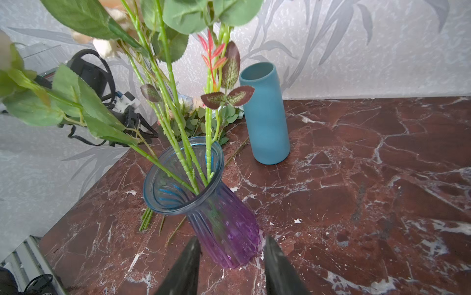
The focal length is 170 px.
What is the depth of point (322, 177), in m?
0.37
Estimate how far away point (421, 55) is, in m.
0.41
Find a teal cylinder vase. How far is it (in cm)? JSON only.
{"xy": [264, 110], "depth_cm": 32.7}
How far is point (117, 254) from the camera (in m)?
0.40
